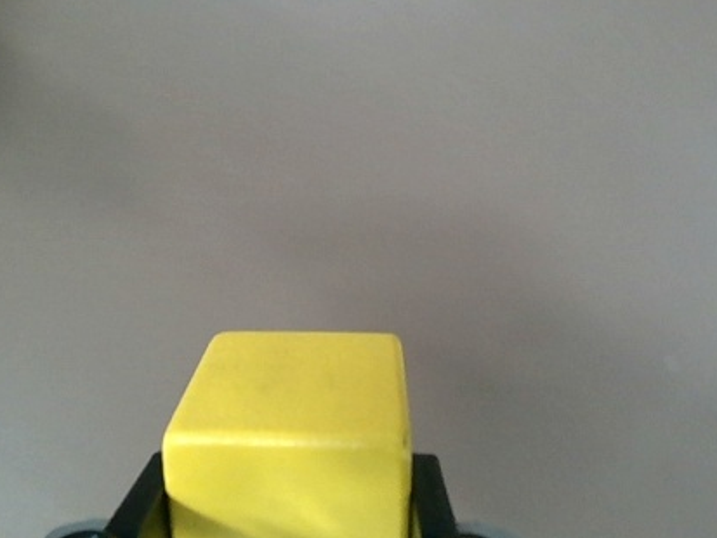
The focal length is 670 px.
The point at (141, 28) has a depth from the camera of 36.4 cm.
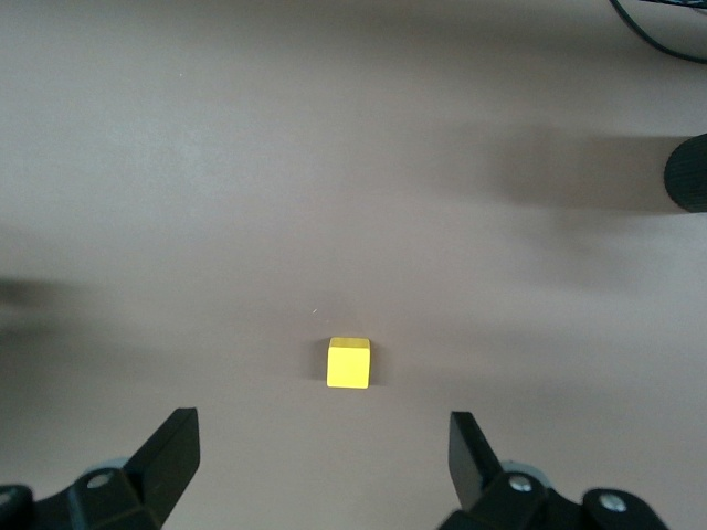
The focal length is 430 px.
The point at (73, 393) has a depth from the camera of 56.7 cm.
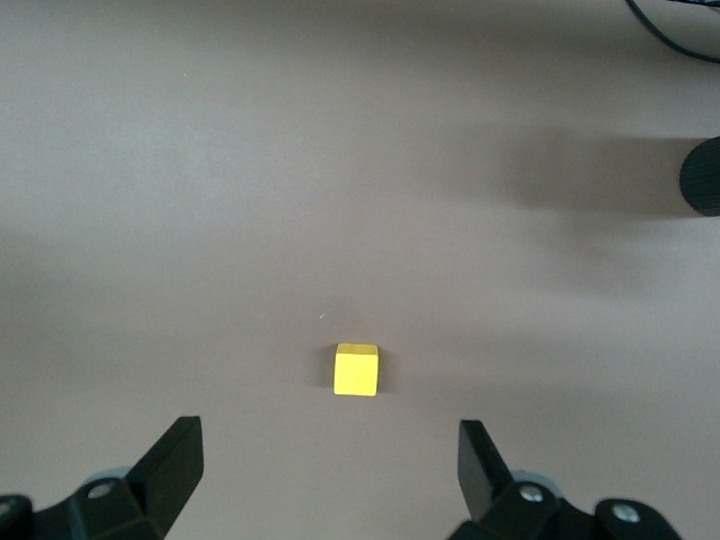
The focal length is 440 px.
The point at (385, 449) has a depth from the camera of 56.6 cm.
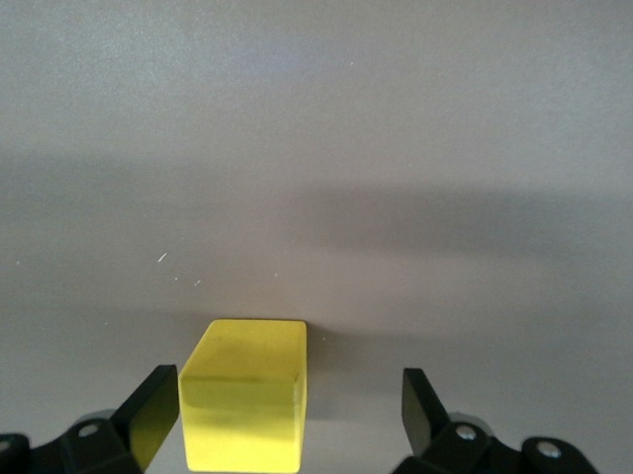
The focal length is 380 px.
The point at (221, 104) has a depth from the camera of 17.2 cm.
